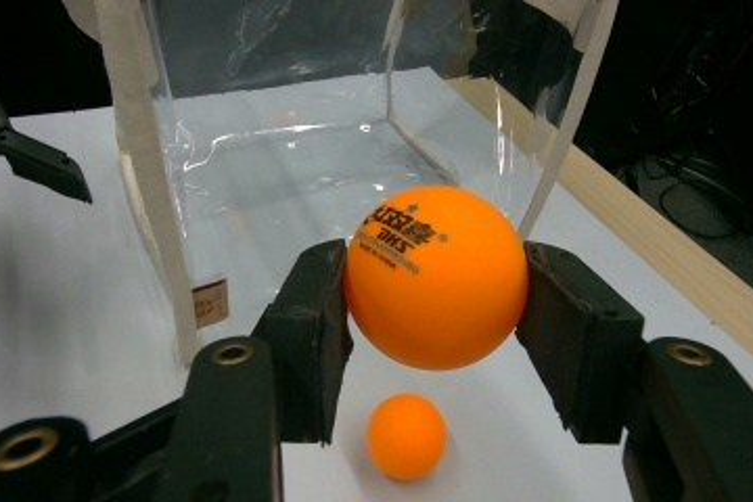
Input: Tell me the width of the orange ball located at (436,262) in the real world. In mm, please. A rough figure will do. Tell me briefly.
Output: Looks like 32mm.
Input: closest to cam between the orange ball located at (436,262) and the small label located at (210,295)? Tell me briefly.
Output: The orange ball sits closer.
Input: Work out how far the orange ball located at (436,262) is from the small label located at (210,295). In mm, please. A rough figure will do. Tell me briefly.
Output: Somewhere around 184mm.
